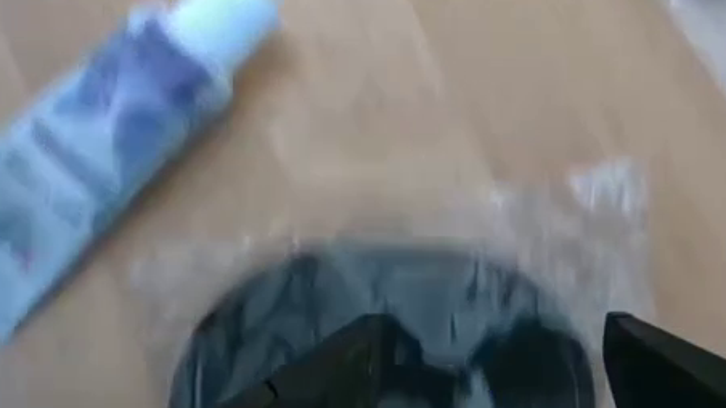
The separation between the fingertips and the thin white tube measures 3.7 inches.
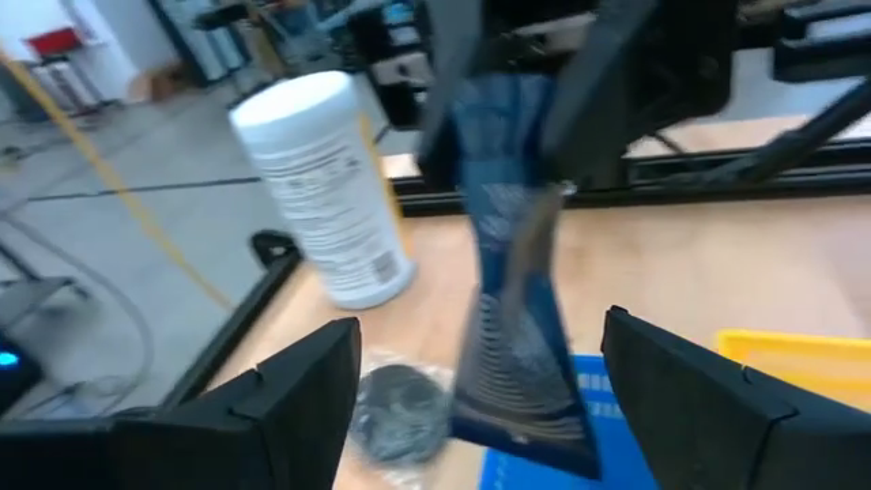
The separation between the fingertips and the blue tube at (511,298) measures 0.5 inches.
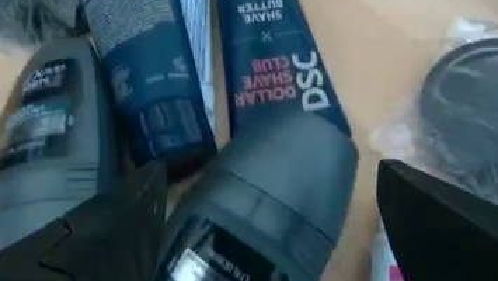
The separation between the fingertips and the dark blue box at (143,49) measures 3.0 inches.
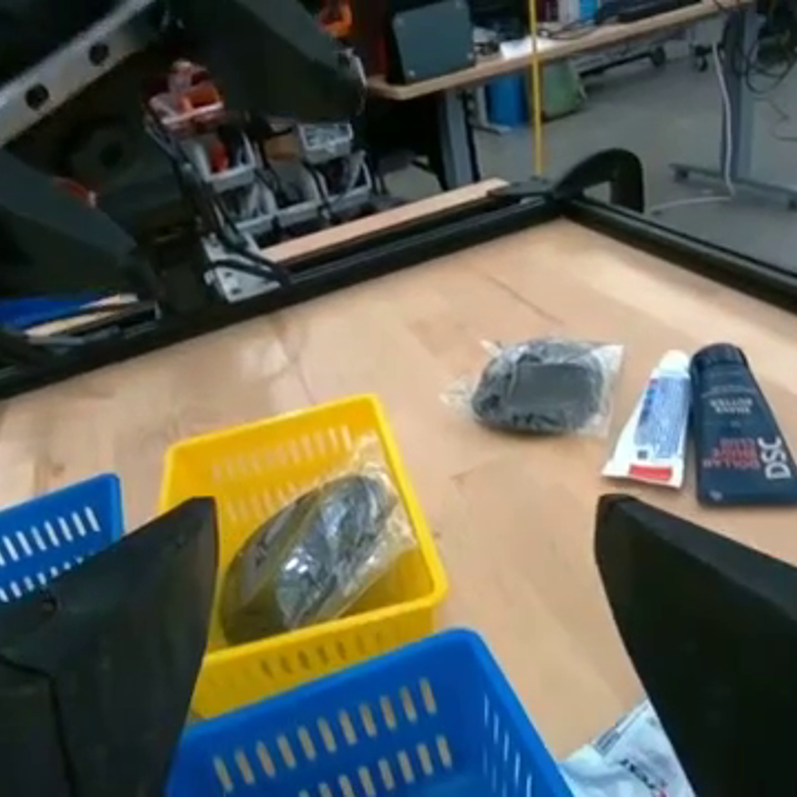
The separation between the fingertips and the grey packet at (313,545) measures 8.1 inches.
